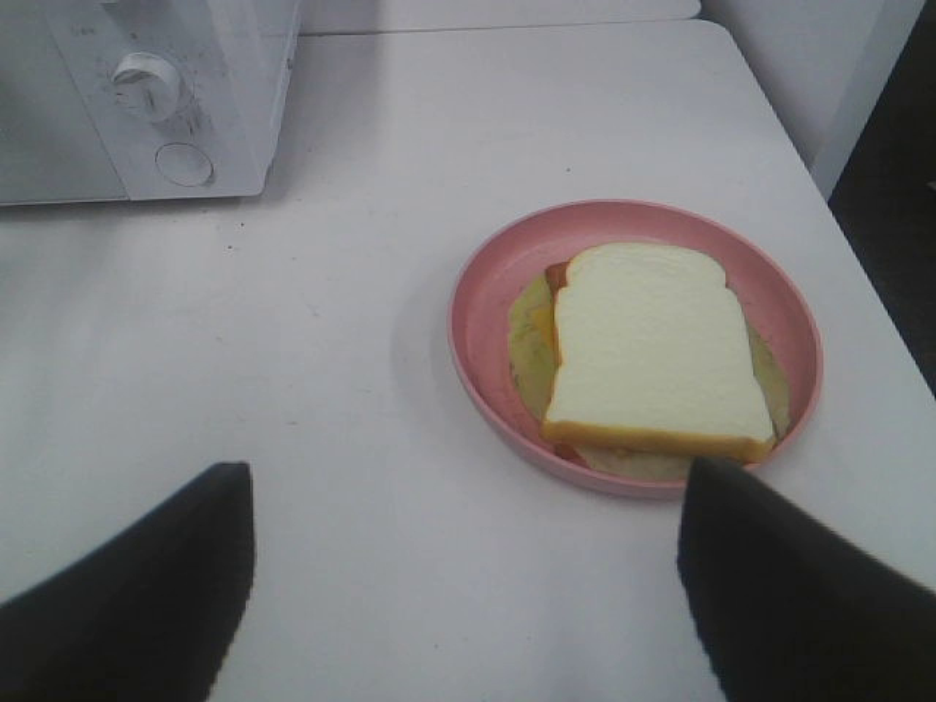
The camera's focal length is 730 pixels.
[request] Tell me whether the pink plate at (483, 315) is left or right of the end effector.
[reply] It's right for the pink plate at (483, 315).
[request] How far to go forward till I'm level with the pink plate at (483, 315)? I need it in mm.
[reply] I'd say 323 millimeters.
